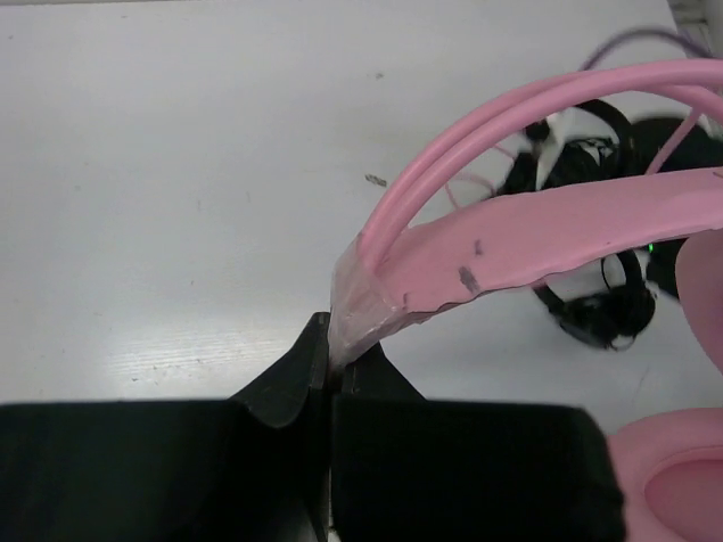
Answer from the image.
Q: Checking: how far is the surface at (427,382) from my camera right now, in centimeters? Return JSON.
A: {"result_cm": 56.6}
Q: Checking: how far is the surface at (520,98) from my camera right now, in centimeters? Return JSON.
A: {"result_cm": 10.7}
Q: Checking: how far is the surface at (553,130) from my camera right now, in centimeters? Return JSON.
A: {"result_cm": 37.3}
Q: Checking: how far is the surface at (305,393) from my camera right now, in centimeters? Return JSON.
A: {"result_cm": 8.2}
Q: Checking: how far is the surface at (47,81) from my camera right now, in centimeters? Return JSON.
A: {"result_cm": 59.9}
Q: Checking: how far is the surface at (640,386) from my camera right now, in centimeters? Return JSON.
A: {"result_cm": 59.6}
